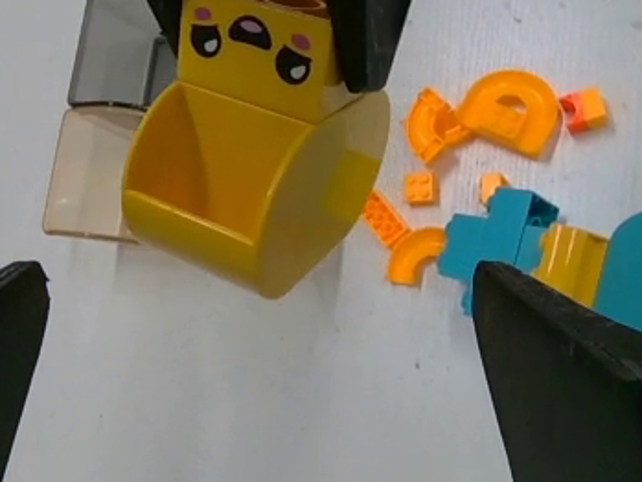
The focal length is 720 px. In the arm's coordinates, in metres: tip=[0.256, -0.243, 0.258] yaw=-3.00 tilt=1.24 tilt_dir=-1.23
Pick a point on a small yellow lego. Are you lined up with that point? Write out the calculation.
Small yellow lego: pixel (420, 188)
Where the gripper would land, going straight down: (253, 278)
Offset right in the image ≈ -0.038 m (as if seen from straight overhead; perspective puts the point's pixel right of the landing spot)
Offset up in the image ≈ 0.091 m
Image right, in the arm's axes = (cos(yaw), sin(yaw)) = (cos(-3.00), sin(-3.00)) = (-0.990, -0.141)
Image up, in the arm's axes = (-sin(yaw), cos(yaw)) = (0.141, -0.990)
Move = offset right × image right + offset up × image up = -0.038 × (-0.990, -0.141) + 0.091 × (0.141, -0.990) = (0.050, -0.085) m
Target = tip + move = (0.256, -0.243) + (0.050, -0.085) = (0.306, -0.328) m
Distance to move = √(0.050² + (-0.085)²) = 0.099 m
Lined up (within 0.02 m)? 0.099 ≥ 0.02, so no
